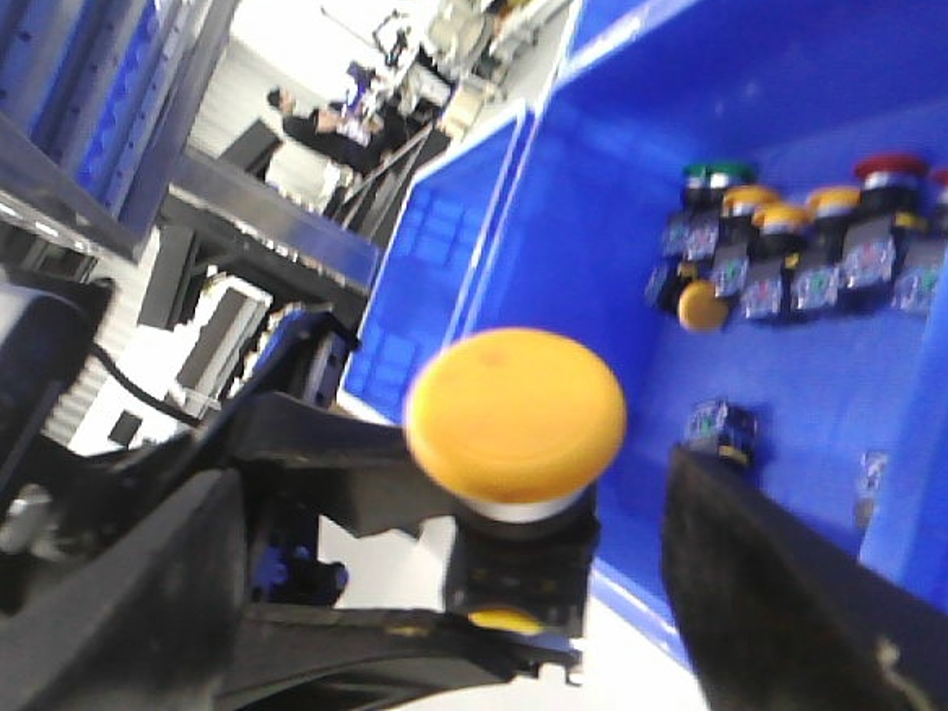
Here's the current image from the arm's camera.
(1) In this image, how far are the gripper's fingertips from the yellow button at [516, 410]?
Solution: 2.8 centimeters, roughly.
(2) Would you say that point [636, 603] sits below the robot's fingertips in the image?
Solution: Yes.
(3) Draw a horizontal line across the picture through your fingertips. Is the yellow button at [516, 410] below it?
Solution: No.
